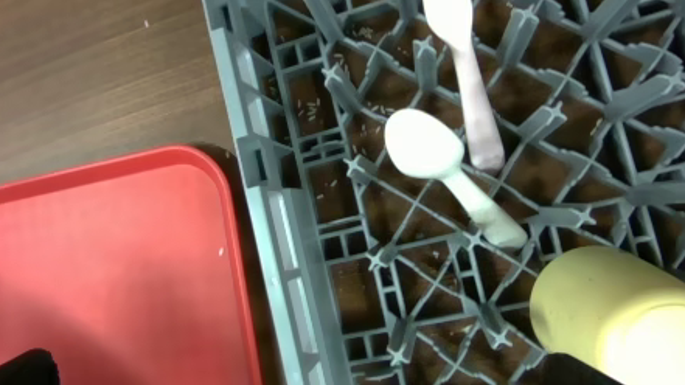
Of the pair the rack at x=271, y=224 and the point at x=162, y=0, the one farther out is the point at x=162, y=0.
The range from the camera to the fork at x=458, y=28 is 28.2 centimeters.
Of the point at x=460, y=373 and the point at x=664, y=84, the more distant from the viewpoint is the point at x=460, y=373.
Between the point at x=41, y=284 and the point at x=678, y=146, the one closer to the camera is the point at x=678, y=146.
